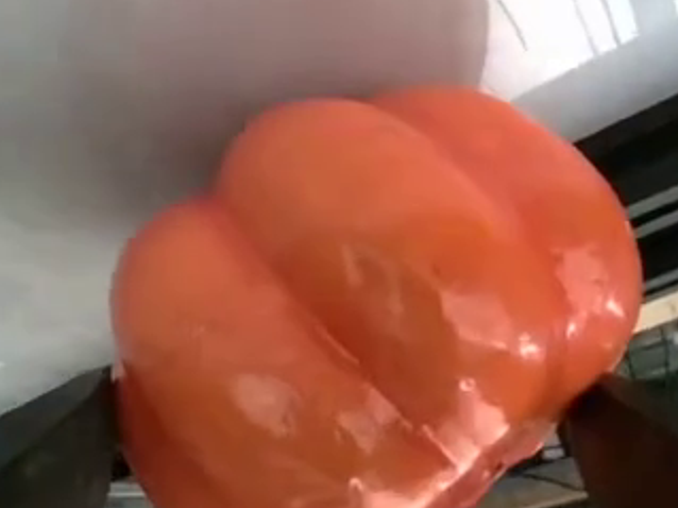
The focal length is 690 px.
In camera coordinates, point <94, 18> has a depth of 83 mm.
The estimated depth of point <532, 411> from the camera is 93 mm.
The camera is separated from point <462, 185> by 90 mm.
